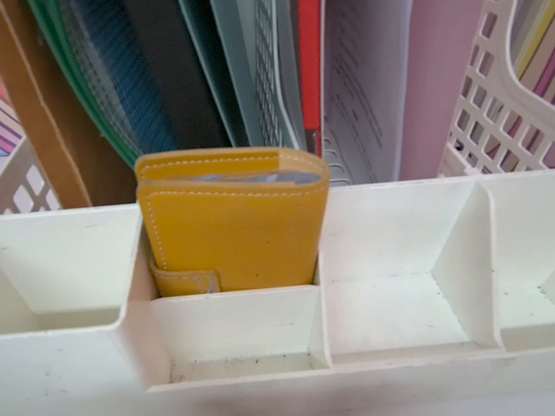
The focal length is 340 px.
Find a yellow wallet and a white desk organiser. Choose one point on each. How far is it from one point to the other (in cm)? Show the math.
Yellow wallet: at (233, 207), depth ≈ 13.2 cm
White desk organiser: at (492, 281), depth ≈ 17.3 cm
Difference in the image plane ≈ 13.3 cm
Depth difference = 17.3 − 13.2 = 4.1 cm
Total distance = √(difference in the image plane² + depth difference²) = √(13.3² + 4.1²) = 13.9 cm
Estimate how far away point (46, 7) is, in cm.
12.0
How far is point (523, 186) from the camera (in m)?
0.169
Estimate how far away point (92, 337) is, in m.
0.115
